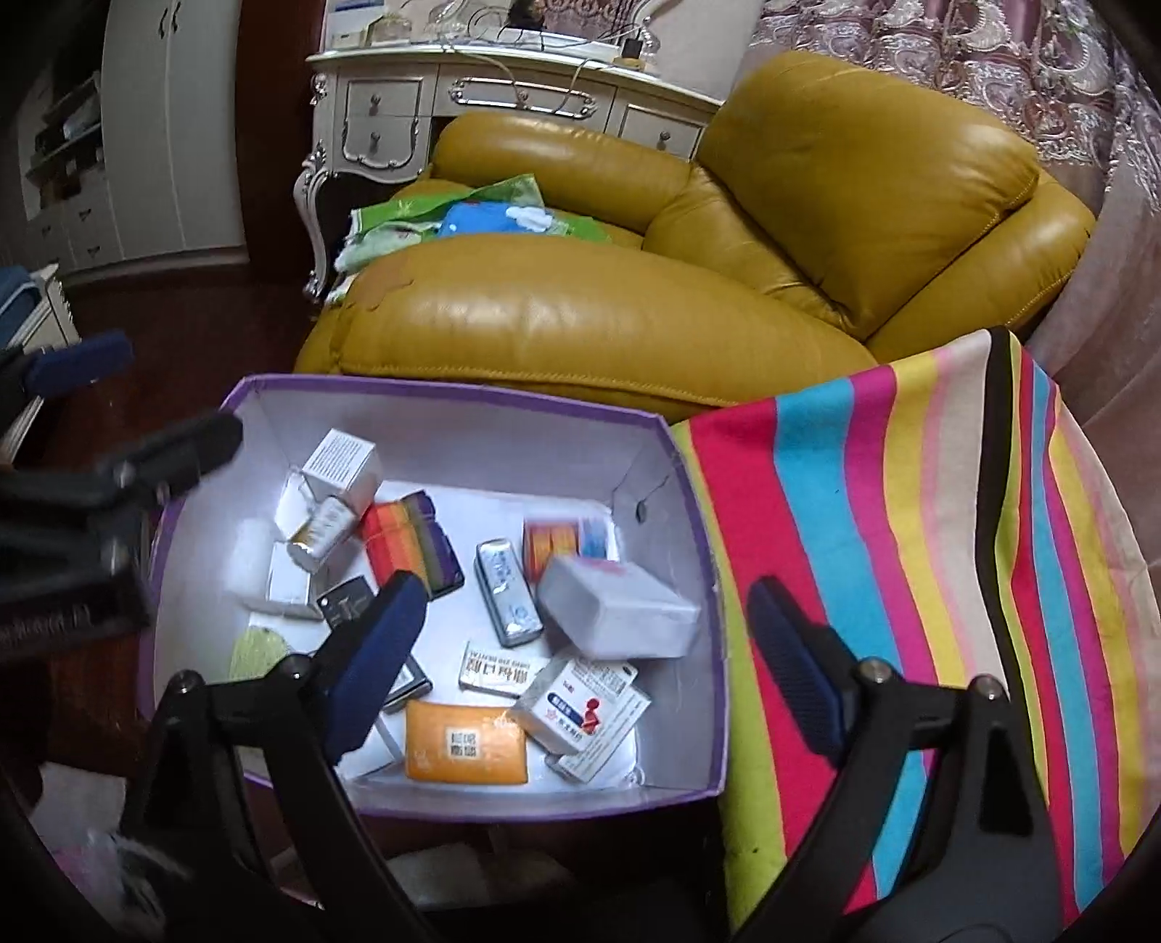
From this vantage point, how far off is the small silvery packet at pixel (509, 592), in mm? 296 mm
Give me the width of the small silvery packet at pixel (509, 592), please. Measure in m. 0.032 m
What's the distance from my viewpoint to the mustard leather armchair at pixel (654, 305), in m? 0.321 m
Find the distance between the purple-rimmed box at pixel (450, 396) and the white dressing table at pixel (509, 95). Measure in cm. 110.3 cm
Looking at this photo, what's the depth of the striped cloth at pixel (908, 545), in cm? 29.4 cm
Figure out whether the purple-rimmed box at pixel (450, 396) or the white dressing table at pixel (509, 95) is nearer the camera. The purple-rimmed box
